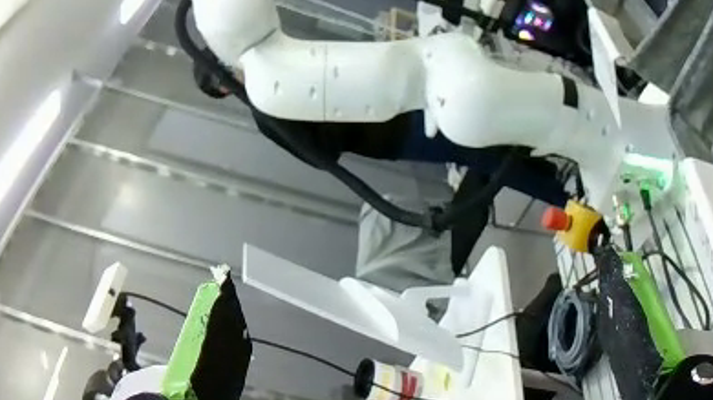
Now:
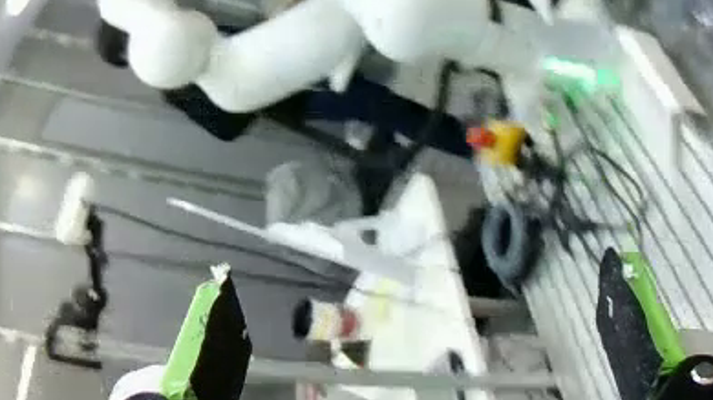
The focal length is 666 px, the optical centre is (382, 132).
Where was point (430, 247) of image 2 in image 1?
[493, 329]
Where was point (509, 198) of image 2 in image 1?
[576, 290]
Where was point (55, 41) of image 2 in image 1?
[163, 52]
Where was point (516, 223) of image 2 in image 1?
[581, 317]
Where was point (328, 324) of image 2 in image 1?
[389, 386]
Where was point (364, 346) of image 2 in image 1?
out of view
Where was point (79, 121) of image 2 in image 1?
[180, 135]
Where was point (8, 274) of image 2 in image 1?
[95, 283]
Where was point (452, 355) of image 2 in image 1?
out of view
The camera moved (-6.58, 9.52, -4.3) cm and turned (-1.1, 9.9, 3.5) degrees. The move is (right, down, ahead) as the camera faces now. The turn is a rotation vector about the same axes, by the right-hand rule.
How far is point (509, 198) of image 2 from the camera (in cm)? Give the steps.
In image 1: (576, 290)
Lens distortion: too large to triangulate
Depth by eye ≈ 110.1 cm
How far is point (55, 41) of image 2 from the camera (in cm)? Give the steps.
In image 1: (163, 52)
Lens distortion: too large to triangulate
Depth by eye ≈ 380.0 cm
